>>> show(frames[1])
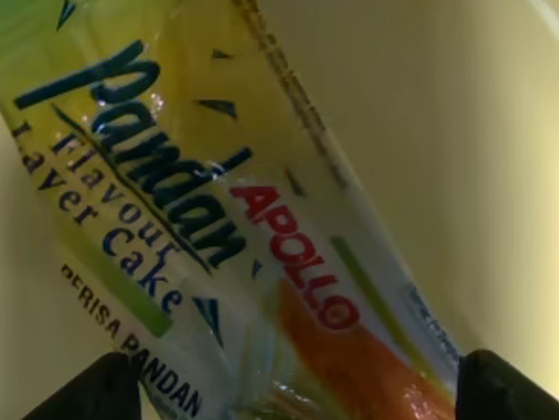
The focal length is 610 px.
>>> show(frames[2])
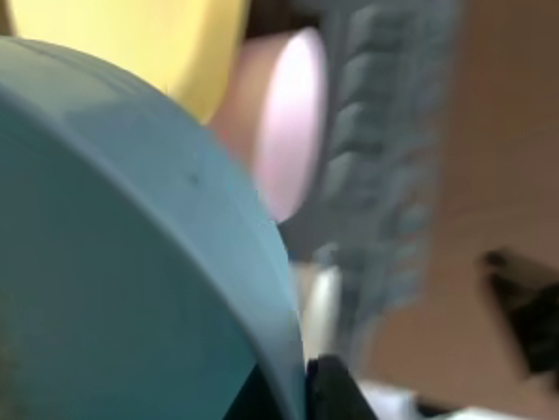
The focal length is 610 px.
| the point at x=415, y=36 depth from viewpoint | 18.4 in |
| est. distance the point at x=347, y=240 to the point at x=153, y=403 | 13.7 in |
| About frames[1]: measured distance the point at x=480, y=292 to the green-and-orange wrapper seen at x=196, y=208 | 2.7 in |
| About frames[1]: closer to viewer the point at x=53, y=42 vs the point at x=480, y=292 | the point at x=53, y=42 |
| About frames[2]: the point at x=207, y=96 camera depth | 12.7 in |
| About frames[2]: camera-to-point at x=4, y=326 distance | 5.5 in |
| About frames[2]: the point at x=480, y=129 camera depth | 40.9 in |
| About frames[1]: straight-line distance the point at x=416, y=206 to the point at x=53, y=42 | 3.0 in |
